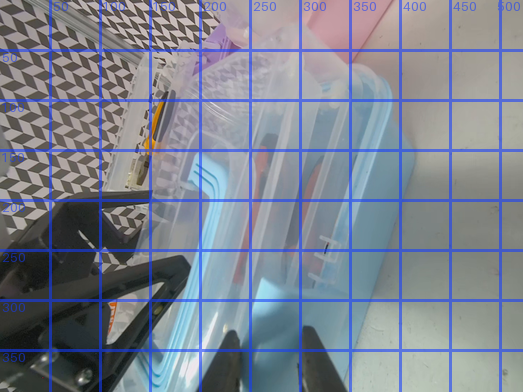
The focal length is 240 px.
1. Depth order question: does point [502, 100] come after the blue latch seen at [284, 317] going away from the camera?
Yes.
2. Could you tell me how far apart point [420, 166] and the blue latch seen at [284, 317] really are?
About 14.4 cm.
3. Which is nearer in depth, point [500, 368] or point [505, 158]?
Point [500, 368].
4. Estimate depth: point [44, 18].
About 54.8 cm.
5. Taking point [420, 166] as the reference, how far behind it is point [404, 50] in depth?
About 3.0 cm.
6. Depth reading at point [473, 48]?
About 17.1 cm.
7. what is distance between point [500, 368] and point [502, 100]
About 13.7 cm.
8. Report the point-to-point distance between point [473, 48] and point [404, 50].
About 4.4 cm.
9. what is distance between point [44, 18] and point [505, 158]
About 86.2 cm.
